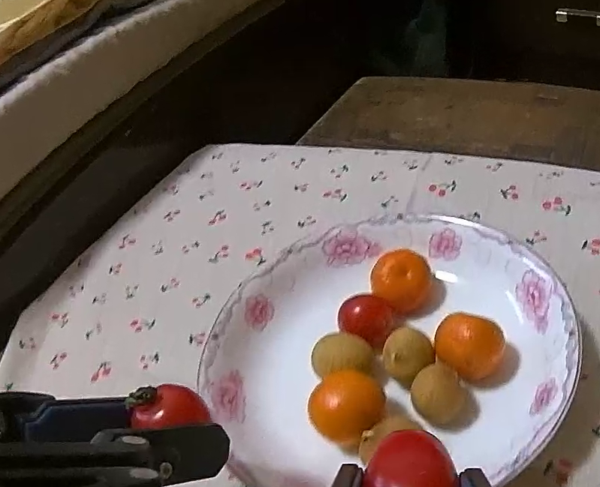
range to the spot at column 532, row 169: 371 mm
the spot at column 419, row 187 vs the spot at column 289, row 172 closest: The spot at column 419, row 187
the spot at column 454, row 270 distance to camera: 305 mm
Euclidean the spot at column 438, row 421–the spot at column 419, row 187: 201 mm
